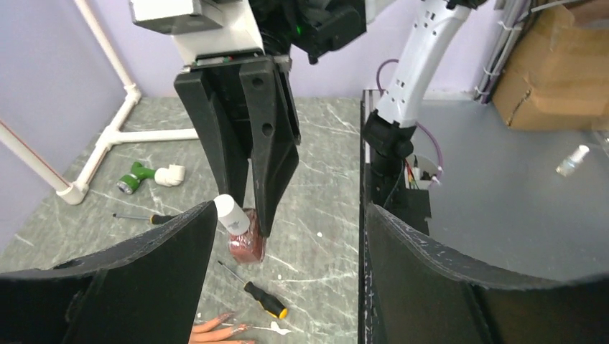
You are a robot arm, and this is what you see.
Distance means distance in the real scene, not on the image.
line length the spot at pixel [120, 323] to the spot at pixel [78, 41] - 95.2 cm.
the spot at pixel [566, 173] depth value - 61.5 cm.
farther from viewpoint the spot at pixel [360, 300] vs the spot at pixel [43, 165] - The spot at pixel [43, 165].
the spot at pixel [480, 267] observed depth - 7.7 cm.
3D distance between the spot at pixel [566, 173] and the spot at pixel [201, 150] - 79.2 cm.
the spot at pixel [78, 41] distance from lens - 77.3 cm.
est. distance the spot at pixel [43, 165] to the spot at pixel [480, 267] - 74.1 cm.
the spot at pixel [120, 323] z distance from camera - 7.1 cm.
